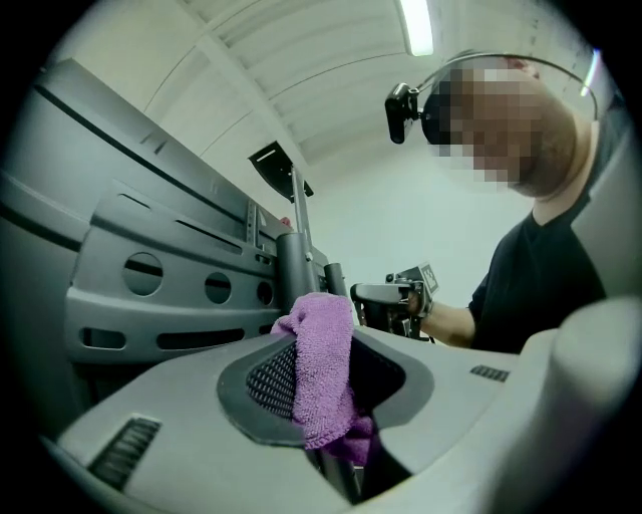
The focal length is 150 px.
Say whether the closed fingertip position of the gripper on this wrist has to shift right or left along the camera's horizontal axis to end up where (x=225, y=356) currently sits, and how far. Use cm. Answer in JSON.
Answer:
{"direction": "left", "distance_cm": 5.6}

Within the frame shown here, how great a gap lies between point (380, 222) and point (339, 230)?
0.952 feet

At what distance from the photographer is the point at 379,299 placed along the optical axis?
0.741ft

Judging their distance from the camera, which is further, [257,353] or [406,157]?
[406,157]

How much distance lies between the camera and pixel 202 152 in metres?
1.018

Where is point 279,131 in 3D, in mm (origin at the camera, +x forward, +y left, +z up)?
(1047, 352, 1072)

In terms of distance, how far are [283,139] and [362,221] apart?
102.1 cm

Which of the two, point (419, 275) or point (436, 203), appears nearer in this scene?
point (419, 275)

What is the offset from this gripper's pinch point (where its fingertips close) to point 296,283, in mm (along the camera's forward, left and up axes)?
(104, 43, 15)

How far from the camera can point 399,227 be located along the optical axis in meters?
0.926

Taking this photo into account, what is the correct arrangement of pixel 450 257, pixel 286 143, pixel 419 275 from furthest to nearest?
pixel 286 143 > pixel 450 257 > pixel 419 275

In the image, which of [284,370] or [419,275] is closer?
[284,370]

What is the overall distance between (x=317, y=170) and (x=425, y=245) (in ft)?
3.554

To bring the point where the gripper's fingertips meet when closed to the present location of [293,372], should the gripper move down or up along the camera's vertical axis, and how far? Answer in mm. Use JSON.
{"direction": "down", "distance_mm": 25}

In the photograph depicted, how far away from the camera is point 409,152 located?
1008 millimetres

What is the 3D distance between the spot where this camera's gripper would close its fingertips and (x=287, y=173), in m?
0.497

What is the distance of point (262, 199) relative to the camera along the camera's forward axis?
1.417 meters

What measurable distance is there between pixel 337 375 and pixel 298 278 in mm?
148

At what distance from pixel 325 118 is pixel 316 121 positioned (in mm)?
83

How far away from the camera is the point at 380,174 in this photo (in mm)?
1053

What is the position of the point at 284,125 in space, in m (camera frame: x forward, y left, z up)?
(1.035, 0.310, 1.116)

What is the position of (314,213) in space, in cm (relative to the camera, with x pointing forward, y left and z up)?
(116.5, 5.0, 34.3)

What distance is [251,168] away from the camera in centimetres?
137.8

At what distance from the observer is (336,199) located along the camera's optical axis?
1.130 meters

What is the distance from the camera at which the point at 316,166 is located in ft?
4.211

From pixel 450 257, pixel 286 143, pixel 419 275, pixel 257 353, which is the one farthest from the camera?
pixel 286 143

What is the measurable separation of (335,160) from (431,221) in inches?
37.52
